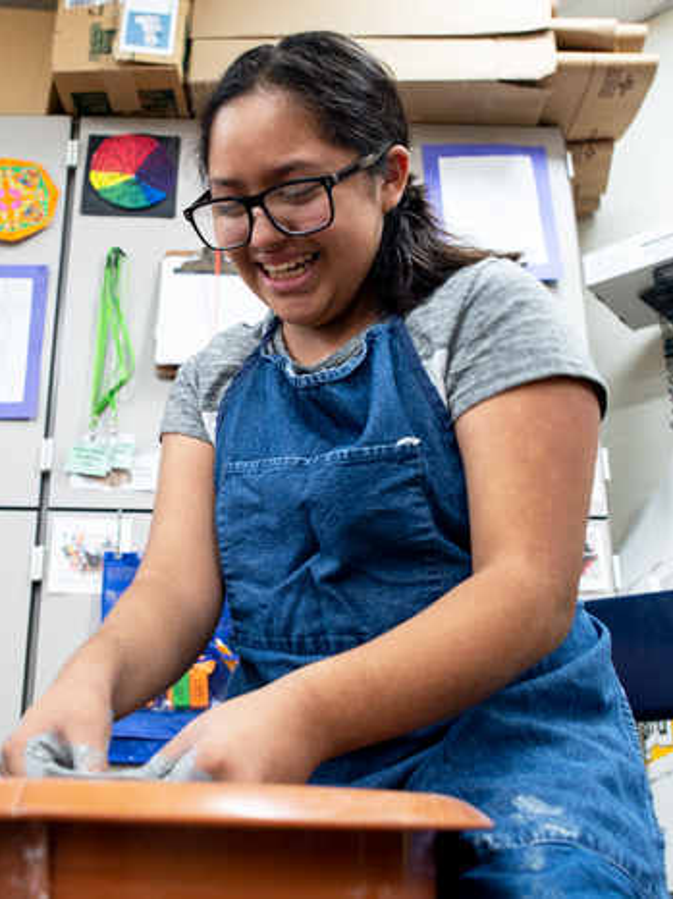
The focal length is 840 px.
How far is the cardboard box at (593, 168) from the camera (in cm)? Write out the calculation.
Edges: (589, 141), (589, 197)
Actual size ≈ 14.2 cm
Apparent size = 197 - 141 = 56 px
Depth = focal length × actual size / apparent size = 840 × 14.2 / 56 = 213.0 cm
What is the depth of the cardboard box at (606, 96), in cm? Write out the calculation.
Edges: (543, 82), (652, 82)
Actual size ≈ 24.9 cm
Apparent size = 652 - 543 = 109 px
Depth = focal length × actual size / apparent size = 840 × 24.9 / 109 = 191.9 cm
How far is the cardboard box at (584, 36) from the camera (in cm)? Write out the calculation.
Edges: (551, 26), (616, 29)
Actual size ≈ 14.7 cm
Apparent size = √((616 - 551)² + (29 - 26)²) = 65 px
Depth = focal length × actual size / apparent size = 840 × 14.7 / 65 = 190.0 cm
